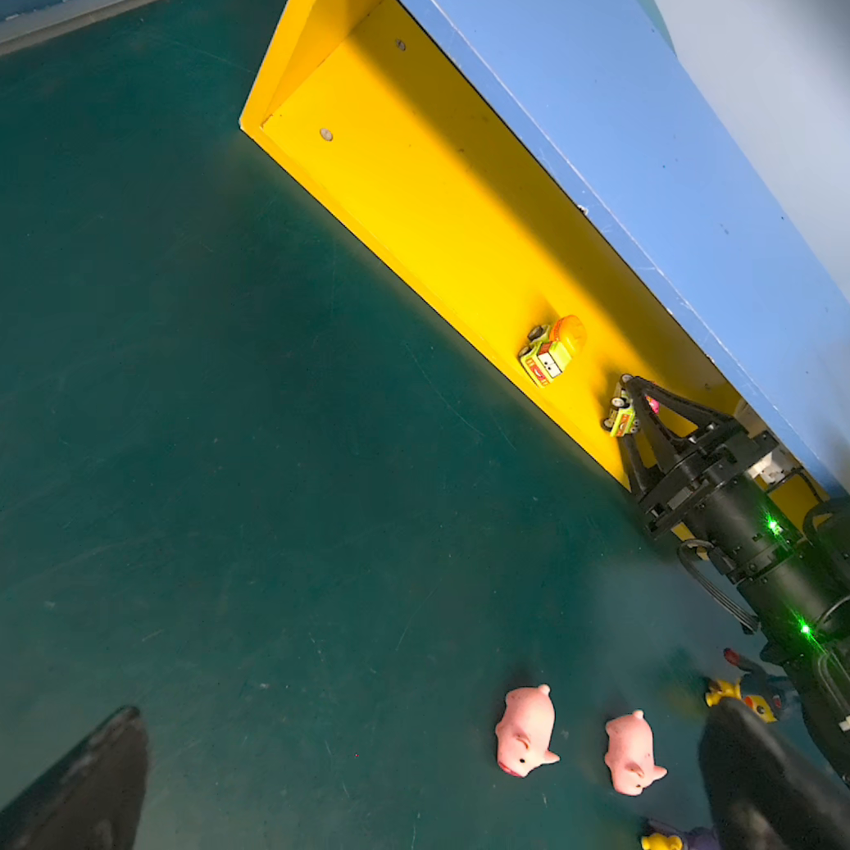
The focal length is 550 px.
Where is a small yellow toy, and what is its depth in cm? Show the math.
Position in the image: (555, 343)
Edges: (530, 376), (573, 315)
Size in pixels = √((573 - 530)² + (376 - 315)²) = 75 px
Real size ≈ 5.2 cm
Distance from the camera = focal length · real size / size in pixels = 550 · 5.2 / 75 = 38.1 cm
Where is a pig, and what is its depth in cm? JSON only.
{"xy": [522, 732], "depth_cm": 32.2}
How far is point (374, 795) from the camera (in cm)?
28.5
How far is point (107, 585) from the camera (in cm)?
24.4
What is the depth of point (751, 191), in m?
0.41
